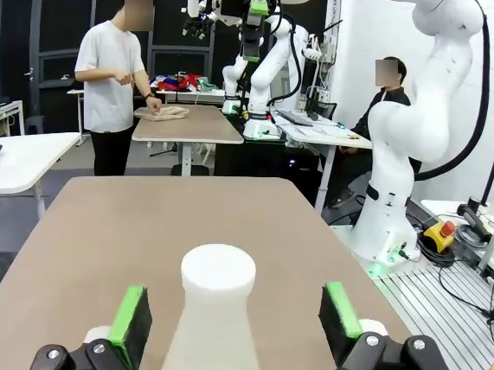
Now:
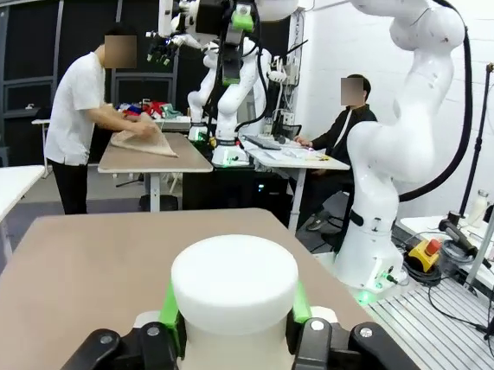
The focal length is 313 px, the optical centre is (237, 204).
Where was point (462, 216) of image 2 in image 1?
[483, 204]
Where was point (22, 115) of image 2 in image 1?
[57, 85]
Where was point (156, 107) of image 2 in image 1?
[191, 80]
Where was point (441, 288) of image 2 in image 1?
[453, 270]
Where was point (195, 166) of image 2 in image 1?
[226, 137]
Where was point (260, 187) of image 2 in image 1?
[291, 162]
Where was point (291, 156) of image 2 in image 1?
[321, 133]
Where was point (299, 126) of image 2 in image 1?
[334, 104]
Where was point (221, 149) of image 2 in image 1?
[253, 123]
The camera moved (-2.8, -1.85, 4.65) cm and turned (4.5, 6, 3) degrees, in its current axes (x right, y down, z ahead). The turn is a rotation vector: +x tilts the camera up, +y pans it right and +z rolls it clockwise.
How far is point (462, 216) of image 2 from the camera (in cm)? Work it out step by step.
Match in image 1: (483, 204)
Lens distortion: too large to triangulate
Estimated depth ≈ 118.0 cm
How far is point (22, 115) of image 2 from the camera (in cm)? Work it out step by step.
Match in image 1: (57, 85)
Lens distortion: too large to triangulate
Estimated depth ≈ 394.0 cm
